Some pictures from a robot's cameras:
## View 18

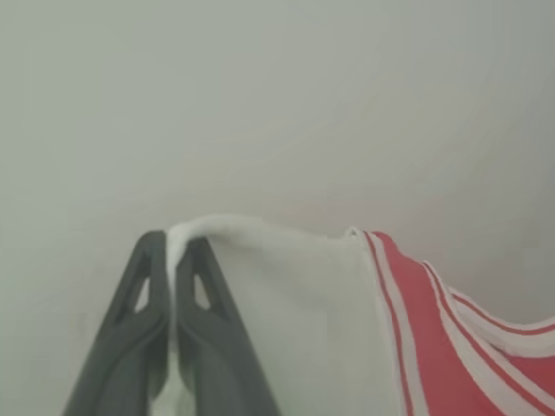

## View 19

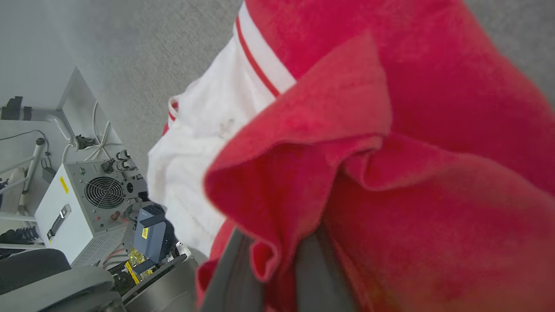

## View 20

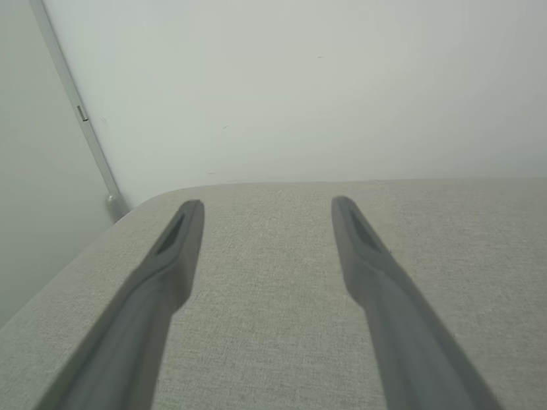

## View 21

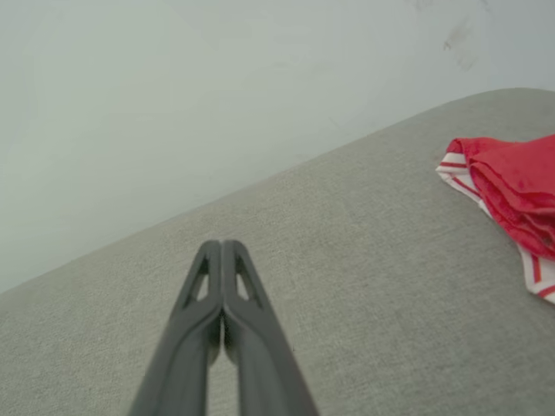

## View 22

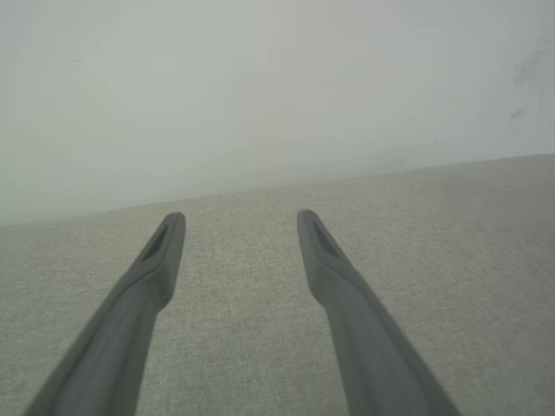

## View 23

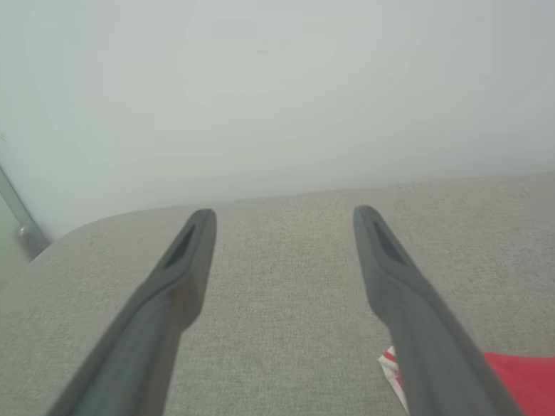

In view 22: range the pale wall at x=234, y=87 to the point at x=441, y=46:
39 cm
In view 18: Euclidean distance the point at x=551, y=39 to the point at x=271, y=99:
19 cm
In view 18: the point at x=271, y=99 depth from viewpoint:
28 cm
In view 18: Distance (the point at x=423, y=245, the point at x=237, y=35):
20 cm
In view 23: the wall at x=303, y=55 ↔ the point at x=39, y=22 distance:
44 cm
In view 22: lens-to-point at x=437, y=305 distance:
20 cm
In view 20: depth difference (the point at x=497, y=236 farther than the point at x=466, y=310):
6 cm
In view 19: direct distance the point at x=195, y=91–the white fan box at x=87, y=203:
68 cm
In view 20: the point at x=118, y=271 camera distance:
37 cm
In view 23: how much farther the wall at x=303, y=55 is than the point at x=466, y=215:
18 cm
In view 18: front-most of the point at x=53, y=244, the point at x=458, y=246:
the point at x=53, y=244
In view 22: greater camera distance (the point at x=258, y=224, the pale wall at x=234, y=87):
the pale wall at x=234, y=87
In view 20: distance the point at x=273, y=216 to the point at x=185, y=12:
46 cm
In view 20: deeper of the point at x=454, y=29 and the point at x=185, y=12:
the point at x=185, y=12
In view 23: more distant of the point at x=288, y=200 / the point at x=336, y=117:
the point at x=336, y=117
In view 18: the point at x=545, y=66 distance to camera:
34 cm
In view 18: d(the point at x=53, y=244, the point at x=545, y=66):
33 cm
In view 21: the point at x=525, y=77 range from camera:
68 cm
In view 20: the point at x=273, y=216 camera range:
41 cm
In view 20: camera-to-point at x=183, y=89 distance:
68 cm
